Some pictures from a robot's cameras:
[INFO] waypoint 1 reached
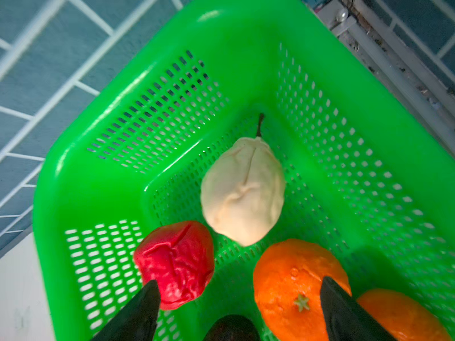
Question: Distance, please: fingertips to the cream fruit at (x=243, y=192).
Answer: The cream fruit at (x=243, y=192) is 58 millimeters away.

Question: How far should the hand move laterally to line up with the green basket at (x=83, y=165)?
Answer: Roughly 144 millimeters to the left.

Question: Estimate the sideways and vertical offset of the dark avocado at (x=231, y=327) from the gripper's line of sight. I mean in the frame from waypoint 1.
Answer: 3 millimeters to the left and 89 millimeters down to line up with the dark avocado at (x=231, y=327).

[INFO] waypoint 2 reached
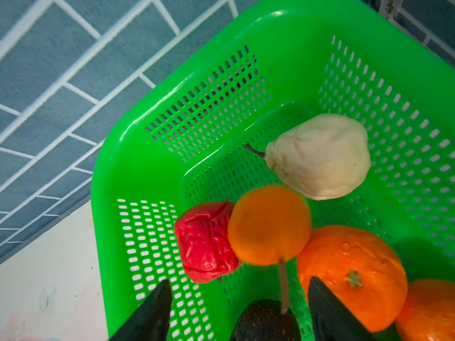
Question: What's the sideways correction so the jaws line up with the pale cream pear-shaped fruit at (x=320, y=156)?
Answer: 64 millimeters to the right, more or less.

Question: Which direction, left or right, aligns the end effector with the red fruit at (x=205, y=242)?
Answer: Confirmed: left.

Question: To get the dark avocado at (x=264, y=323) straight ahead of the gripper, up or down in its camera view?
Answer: Needs to go down.

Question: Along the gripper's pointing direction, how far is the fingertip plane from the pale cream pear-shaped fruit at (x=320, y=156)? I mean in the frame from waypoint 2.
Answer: Around 72 millimeters forward.

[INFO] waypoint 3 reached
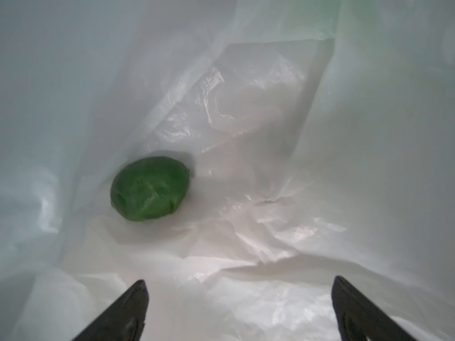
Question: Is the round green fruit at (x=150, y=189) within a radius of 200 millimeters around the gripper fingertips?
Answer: Yes.

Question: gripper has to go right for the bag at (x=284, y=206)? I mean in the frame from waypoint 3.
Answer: Yes.

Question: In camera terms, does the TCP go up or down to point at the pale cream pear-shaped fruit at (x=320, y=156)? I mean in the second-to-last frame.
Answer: Go up.

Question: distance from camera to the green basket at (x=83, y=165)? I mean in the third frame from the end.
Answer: It's about 183 millimeters away.

